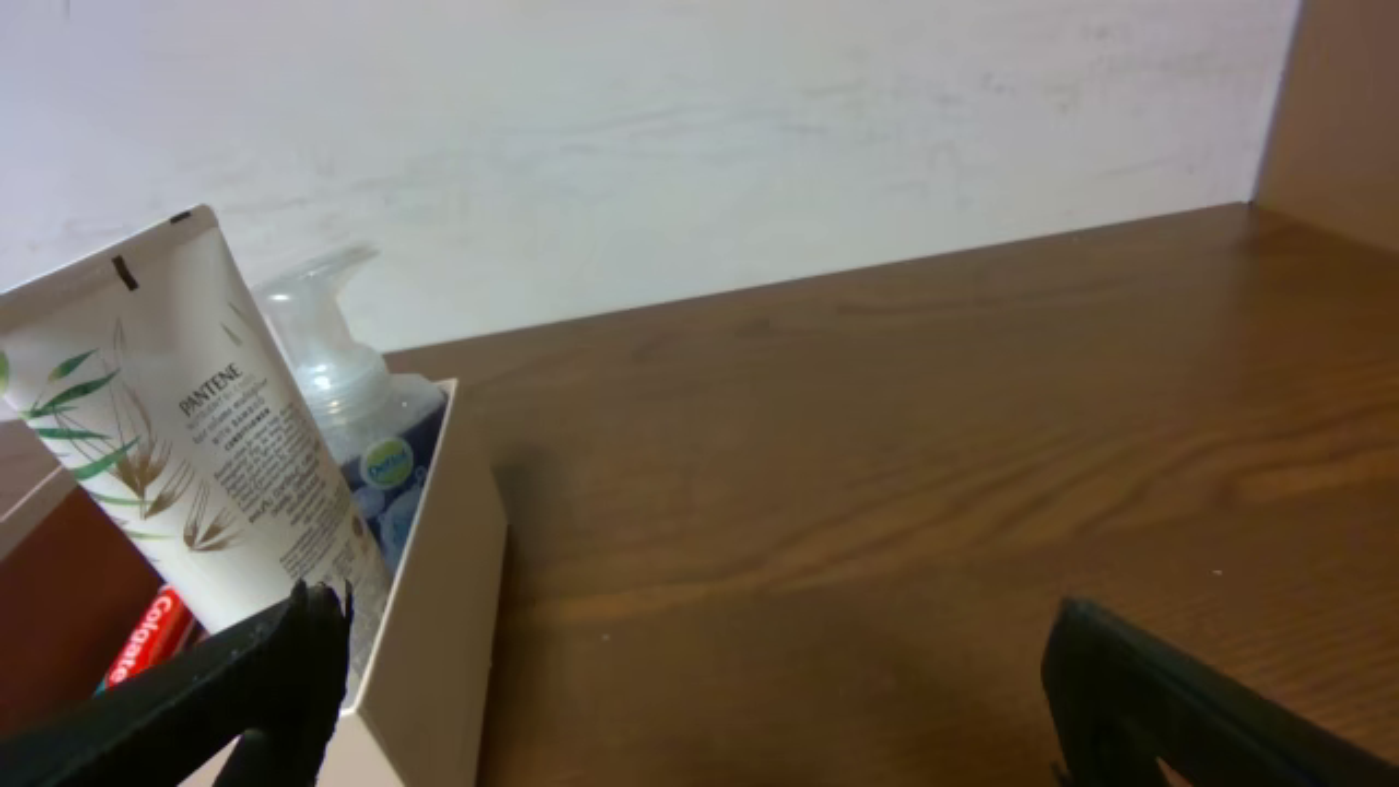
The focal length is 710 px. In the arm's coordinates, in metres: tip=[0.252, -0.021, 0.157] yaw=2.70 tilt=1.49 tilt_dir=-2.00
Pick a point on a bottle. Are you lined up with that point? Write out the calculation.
Bottle: at (377, 407)
Spot straight below the gripper: below the image
Gap right in the image ~ -0.147 m
Gap up in the image ~ 0.192 m
Image right, in the arm's axes = (cos(yaw), sin(yaw)) = (cos(2.70), sin(2.70)) = (-0.904, 0.427)
Image up, in the arm's axes = (-sin(yaw), cos(yaw)) = (-0.427, -0.904)
Move = gap right * image right + gap up * image up = -0.147 * (-0.904, 0.427) + 0.192 * (-0.427, -0.904) = (0.051, -0.236) m
Goal = tip + move = (0.252, -0.021) + (0.051, -0.236) = (0.303, -0.257) m
Distance to move = sqrt(0.051**2 + (-0.236)**2) = 0.241 m
Lined up (within 0.02 m)? 0.241 >= 0.02, so no
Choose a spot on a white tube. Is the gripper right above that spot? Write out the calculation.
White tube: at (147, 383)
Spot straight below the gripper: below the image
Gap right in the image ~ -0.131 m
Gap up in the image ~ 0.083 m
Image right, in the arm's axes = (cos(yaw), sin(yaw)) = (cos(2.70), sin(2.70)) = (-0.904, 0.427)
Image up, in the arm's axes = (-sin(yaw), cos(yaw)) = (-0.427, -0.904)
Move = gap right * image right + gap up * image up = -0.131 * (-0.904, 0.427) + 0.083 * (-0.427, -0.904) = (0.083, -0.131) m
Goal = tip + move = (0.252, -0.021) + (0.083, -0.131) = (0.335, -0.152) m
Distance to move = sqrt(0.083**2 + (-0.131)**2) = 0.155 m
Lined up (within 0.02 m)? 0.155 >= 0.02, so no
